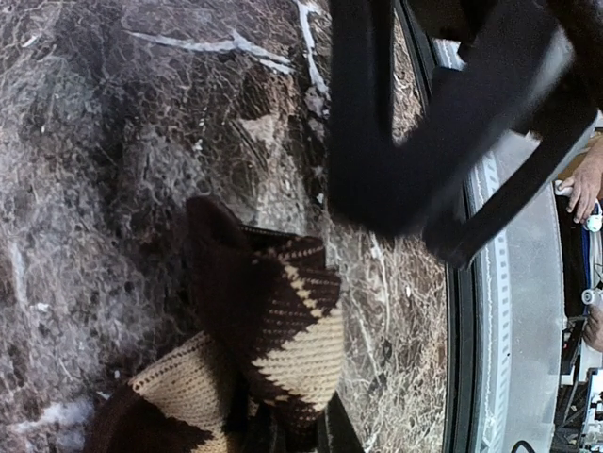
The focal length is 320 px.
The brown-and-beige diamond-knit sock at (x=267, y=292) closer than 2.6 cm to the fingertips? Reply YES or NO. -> NO
